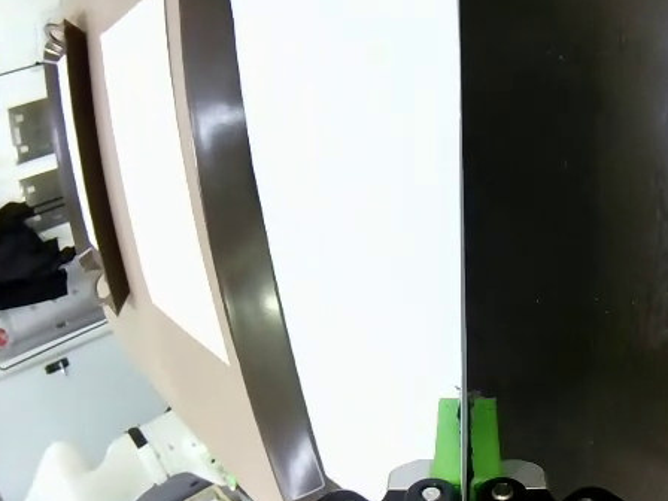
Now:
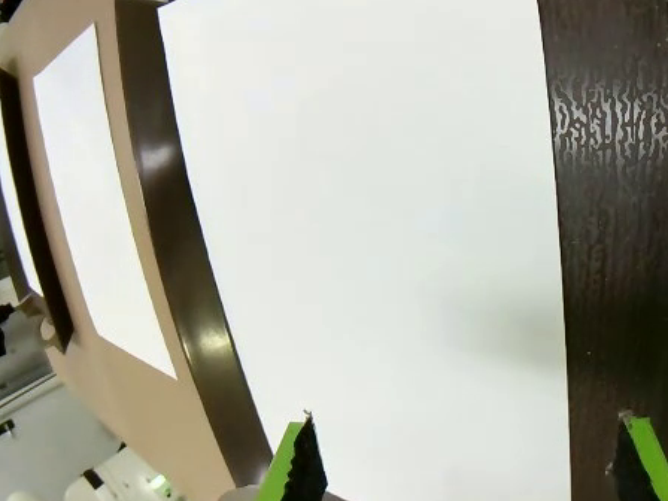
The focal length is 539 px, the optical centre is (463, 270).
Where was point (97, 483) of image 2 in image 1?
[141, 442]
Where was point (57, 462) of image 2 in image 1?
[105, 407]
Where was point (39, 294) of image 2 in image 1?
[97, 250]
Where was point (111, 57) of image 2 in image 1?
[177, 19]
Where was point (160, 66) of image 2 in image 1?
[226, 33]
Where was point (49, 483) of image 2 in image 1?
[95, 427]
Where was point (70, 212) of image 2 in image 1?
[131, 174]
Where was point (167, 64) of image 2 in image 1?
[235, 32]
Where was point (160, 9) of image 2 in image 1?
out of view
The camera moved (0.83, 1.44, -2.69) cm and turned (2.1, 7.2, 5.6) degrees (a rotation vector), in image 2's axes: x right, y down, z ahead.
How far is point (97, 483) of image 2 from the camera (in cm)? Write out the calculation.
In image 1: (141, 442)
Lens distortion: too large to triangulate
Estimated depth ≈ 74.9 cm
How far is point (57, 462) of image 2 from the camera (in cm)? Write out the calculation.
In image 1: (105, 407)
Lens distortion: too large to triangulate
Estimated depth ≈ 324.3 cm
